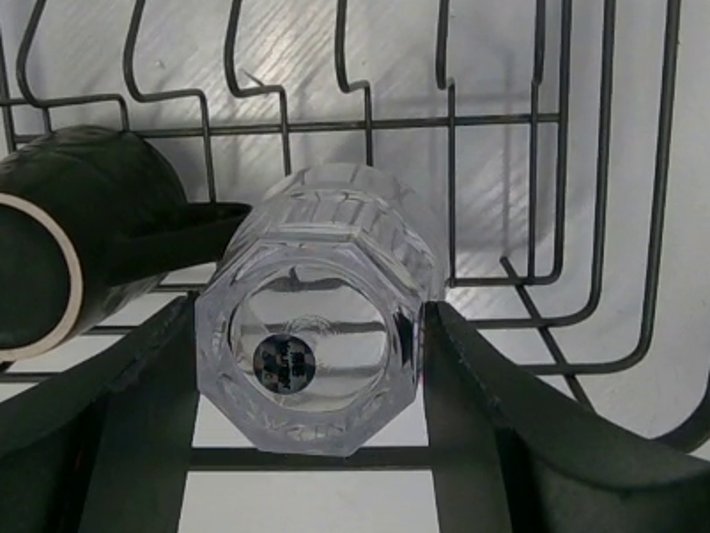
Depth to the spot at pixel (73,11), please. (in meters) About 0.263 m.
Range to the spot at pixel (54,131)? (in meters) About 0.263 m.
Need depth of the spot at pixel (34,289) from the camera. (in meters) About 0.190 m.
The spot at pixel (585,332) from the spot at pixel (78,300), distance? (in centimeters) About 20.6 cm.
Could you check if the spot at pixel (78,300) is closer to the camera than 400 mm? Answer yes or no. Yes.
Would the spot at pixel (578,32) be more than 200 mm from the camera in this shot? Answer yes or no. Yes.
